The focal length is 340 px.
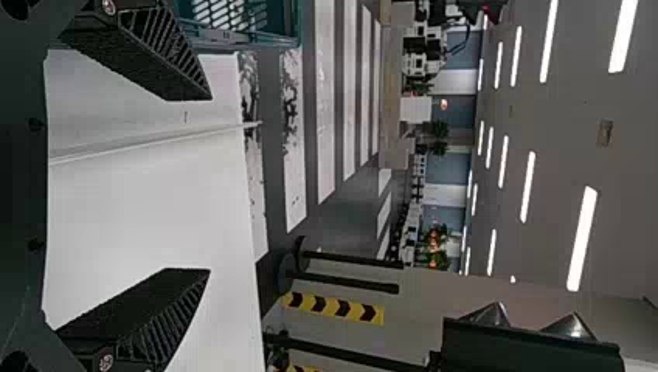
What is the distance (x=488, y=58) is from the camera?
37.526 feet

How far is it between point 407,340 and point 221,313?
7.069 ft

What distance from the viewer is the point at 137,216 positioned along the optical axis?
0.389 m

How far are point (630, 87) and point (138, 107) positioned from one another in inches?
155.48

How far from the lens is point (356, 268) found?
3.121 m

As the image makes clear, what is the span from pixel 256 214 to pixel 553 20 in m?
5.576

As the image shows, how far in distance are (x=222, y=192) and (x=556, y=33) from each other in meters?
6.115

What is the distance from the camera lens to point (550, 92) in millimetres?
5069

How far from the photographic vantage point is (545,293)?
103.92 inches

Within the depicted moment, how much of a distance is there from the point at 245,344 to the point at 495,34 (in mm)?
11816

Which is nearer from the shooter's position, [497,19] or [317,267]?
[317,267]

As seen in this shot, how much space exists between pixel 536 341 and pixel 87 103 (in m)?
1.815

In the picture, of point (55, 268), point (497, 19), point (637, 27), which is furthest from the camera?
point (497, 19)

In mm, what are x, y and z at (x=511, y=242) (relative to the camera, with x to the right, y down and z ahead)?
(3562, 1140, 6547)

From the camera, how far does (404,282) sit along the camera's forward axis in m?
2.831

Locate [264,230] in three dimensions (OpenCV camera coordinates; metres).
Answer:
(-0.437, 0.310, 2.282)

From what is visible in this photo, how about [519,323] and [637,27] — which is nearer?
[519,323]

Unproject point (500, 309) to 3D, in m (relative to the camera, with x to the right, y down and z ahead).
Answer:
(0.891, 0.651, 1.739)

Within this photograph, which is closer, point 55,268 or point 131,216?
point 55,268

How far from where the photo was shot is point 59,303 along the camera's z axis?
0.313m

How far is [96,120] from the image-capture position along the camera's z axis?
33.9 centimetres

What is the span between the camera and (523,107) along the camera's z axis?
6.527 m

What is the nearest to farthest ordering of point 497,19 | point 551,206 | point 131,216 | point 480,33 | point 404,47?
point 131,216, point 551,206, point 497,19, point 404,47, point 480,33
